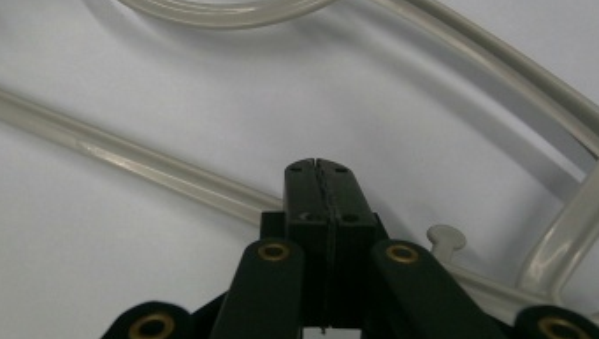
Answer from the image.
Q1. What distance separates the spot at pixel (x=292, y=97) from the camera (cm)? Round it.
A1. 14 cm

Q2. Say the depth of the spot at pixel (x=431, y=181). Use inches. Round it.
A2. 5 in

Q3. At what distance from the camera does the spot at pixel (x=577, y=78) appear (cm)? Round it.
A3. 14 cm

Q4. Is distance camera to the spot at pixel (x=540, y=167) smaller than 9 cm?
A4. No

